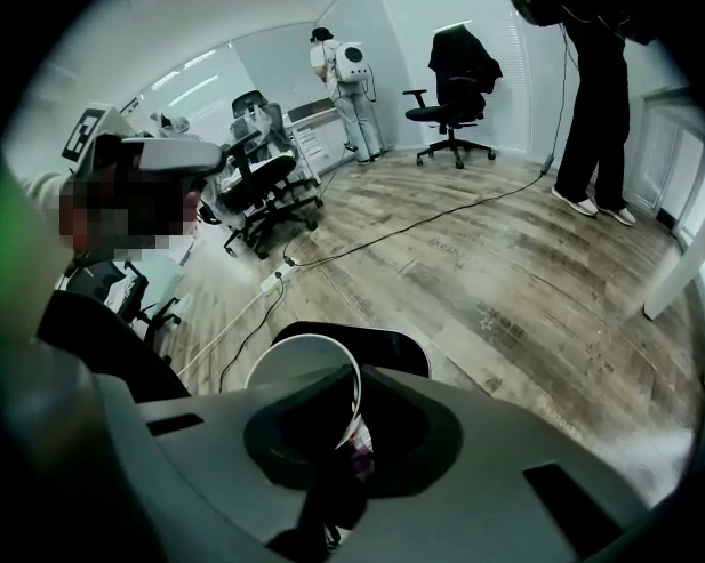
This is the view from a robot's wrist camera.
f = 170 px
- Which is closer to where the photo was taken from, point (x=429, y=289) or point (x=208, y=188)?
- Point (x=429, y=289).
- Where along the depth axis is point (x=394, y=160), counting from the camera?
- 1629 mm.
- In this picture, how far from the camera is point (x=493, y=171)?
- 871 mm.
- Say the depth of point (x=297, y=292).
- 721 mm.
